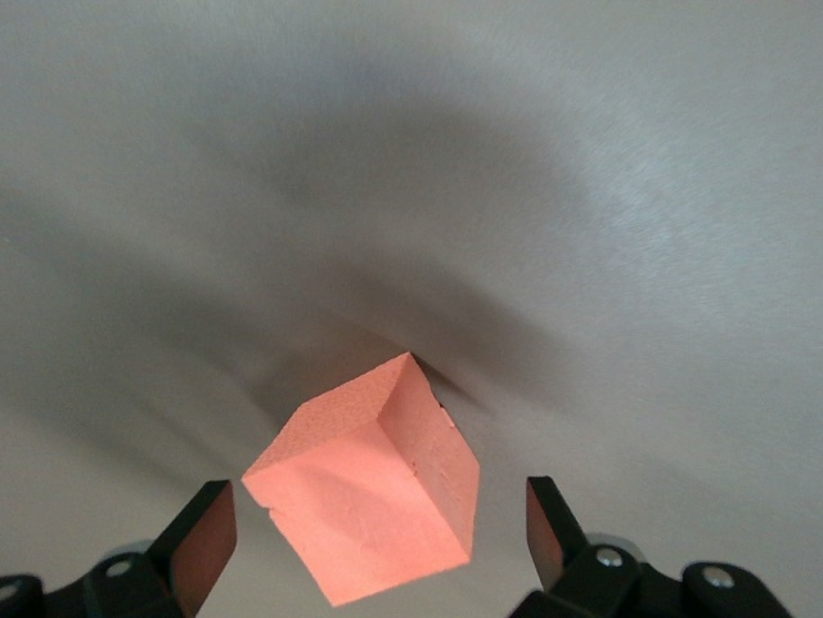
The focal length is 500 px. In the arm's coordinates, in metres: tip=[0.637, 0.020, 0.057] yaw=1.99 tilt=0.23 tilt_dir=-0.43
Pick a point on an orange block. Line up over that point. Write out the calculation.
Orange block: at (367, 479)
Going straight down, the gripper lands at: (382, 492)
Gap right in the image ≈ -0.004 m
Gap up in the image ≈ 0.005 m
Image right, in the arm's axes = (cos(yaw), sin(yaw)) = (cos(1.99), sin(1.99)) = (-0.407, 0.913)
Image up, in the arm's axes = (-sin(yaw), cos(yaw)) = (-0.913, -0.407)
Move = gap right × image right + gap up × image up = -0.004 × (-0.407, 0.913) + 0.005 × (-0.913, -0.407) = (-0.003, -0.006) m
New position = tip + move = (0.637, 0.020) + (-0.003, -0.006) = (0.634, 0.014) m
Distance to move = √((-0.003)² + (-0.006)²) = 0.007 m
Lined up to begin with (within 0.02 m)? 0.007 < 0.02, so yes
